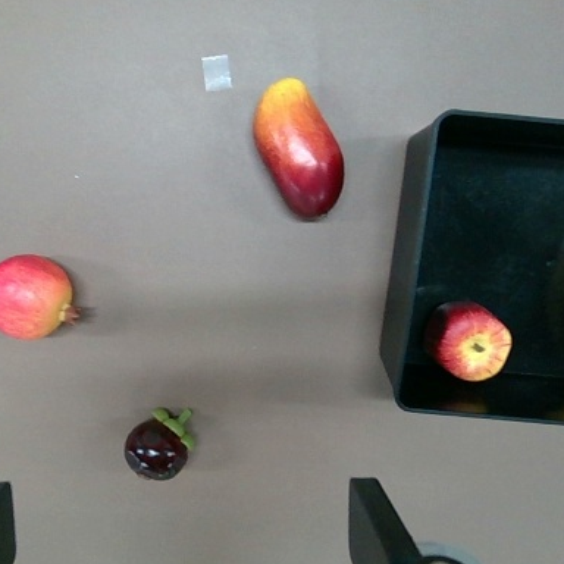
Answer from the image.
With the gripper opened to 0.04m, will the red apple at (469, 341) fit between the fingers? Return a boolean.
false
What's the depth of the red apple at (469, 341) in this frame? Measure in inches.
approx. 19.4in
